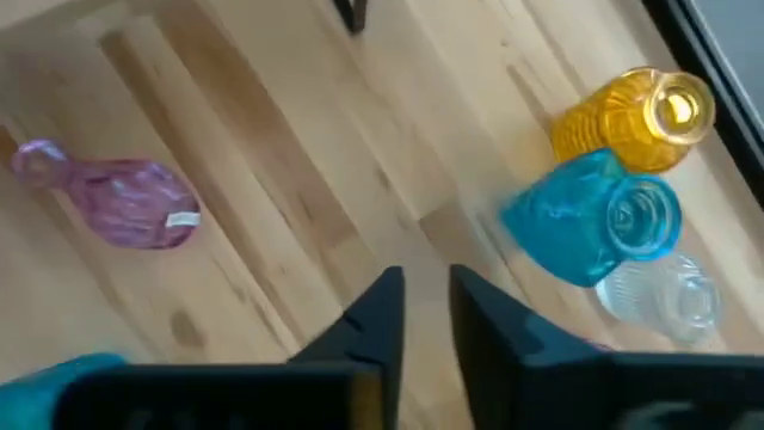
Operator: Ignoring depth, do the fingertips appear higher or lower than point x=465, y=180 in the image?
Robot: lower
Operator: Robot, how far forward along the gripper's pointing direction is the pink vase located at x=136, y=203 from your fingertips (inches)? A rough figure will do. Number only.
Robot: 5
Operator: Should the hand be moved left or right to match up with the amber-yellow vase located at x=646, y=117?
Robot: right
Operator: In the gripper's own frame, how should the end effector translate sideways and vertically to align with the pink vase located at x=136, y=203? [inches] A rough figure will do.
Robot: 7 left and 1 down
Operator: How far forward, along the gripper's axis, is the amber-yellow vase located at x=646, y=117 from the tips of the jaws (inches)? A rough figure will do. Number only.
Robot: 6
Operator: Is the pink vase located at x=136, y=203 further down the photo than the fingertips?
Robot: no
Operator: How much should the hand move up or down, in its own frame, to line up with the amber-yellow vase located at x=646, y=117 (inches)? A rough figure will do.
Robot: 1 up
